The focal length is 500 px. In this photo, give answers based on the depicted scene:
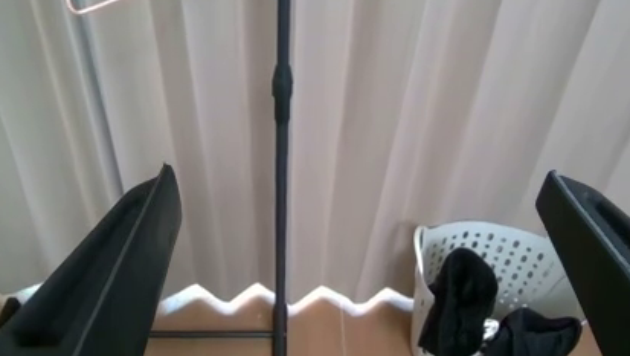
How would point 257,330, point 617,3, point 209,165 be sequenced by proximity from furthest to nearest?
point 257,330 → point 209,165 → point 617,3

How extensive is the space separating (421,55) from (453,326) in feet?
1.81

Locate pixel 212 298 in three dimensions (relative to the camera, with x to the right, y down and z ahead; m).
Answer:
(-0.300, 0.355, 1.445)

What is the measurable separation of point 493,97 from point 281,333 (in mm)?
737

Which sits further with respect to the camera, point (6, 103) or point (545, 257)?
point (545, 257)

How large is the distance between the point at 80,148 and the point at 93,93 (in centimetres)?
20.1

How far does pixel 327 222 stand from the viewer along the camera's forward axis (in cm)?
134.7

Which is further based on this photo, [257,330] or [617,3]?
[257,330]

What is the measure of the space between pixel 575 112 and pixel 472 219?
0.38m

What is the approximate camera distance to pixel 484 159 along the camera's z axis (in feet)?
3.84

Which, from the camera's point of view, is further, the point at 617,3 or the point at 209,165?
the point at 209,165

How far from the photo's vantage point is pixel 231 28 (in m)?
0.98

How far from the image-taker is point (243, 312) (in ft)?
4.72

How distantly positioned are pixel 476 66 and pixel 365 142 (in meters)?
0.29

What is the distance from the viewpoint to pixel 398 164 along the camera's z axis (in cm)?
116.4

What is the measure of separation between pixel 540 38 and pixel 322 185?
57.8cm

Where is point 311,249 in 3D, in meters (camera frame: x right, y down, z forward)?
(-0.008, 0.199, 1.365)

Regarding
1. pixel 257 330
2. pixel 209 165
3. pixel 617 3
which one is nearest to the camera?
pixel 617 3

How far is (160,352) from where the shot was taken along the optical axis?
4.302 ft

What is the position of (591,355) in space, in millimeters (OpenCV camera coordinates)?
(805, 515, 1392)

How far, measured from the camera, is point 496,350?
1.03 meters

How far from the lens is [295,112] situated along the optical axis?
3.444ft

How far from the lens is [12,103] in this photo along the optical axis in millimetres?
1032
